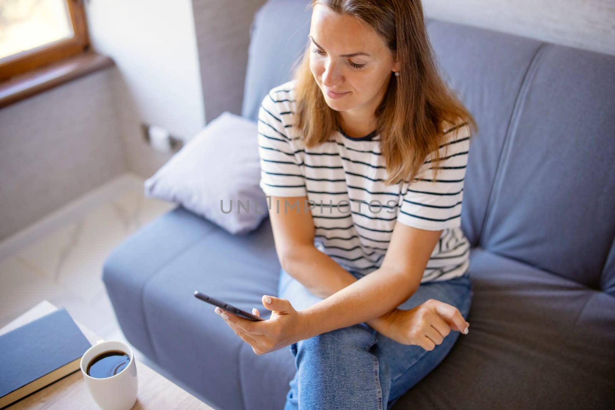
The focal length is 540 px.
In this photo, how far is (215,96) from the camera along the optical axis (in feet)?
6.21

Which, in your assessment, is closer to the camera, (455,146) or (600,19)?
(455,146)

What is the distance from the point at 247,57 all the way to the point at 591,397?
152cm

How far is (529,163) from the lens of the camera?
1.29m

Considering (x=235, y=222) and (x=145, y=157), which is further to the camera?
(x=145, y=157)

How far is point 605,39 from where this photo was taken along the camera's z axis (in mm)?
1334

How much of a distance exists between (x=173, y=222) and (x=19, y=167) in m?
0.73

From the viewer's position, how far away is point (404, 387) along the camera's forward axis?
3.50 ft

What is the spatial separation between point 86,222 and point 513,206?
1555mm

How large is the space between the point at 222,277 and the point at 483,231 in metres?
0.68

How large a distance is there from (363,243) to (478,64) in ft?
1.75

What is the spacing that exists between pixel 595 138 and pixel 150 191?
3.75 ft

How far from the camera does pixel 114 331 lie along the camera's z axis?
5.43 feet

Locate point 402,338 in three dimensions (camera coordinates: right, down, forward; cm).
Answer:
(18, 25, 101)

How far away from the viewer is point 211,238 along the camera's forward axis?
1.46 m

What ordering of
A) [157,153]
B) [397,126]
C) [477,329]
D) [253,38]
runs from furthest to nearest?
[157,153] > [253,38] > [477,329] > [397,126]

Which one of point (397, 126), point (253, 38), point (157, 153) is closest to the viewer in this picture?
point (397, 126)

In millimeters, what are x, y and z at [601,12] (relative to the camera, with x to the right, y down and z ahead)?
(711, -466, 1312)

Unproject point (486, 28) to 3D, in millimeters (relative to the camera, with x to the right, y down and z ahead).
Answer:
(489, -482, 1479)

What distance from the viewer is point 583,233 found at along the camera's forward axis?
1.26 m

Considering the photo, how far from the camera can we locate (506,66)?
1295mm

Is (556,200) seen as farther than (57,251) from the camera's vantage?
No

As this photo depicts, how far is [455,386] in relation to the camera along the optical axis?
1084mm
